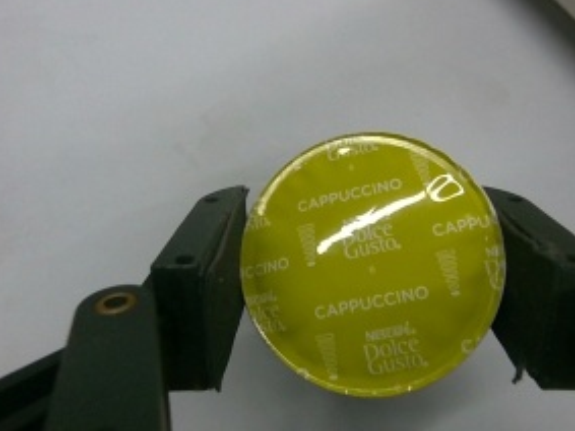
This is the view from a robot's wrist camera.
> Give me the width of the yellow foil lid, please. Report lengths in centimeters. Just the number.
5.0
